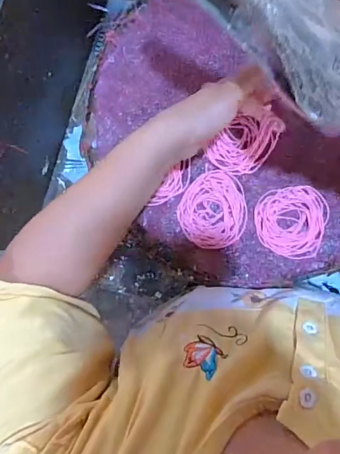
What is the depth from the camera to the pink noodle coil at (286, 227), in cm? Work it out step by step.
Opposite edges: (253, 220), (328, 220)
Real size across the line of sight ≈ 8.0 cm
Apparent size = 328 − 253 = 75 px
Focal length ≈ 400 px
Distance from the camera = focal length × real size / apparent size = 400 × 8.0 / 75 = 42.7 cm
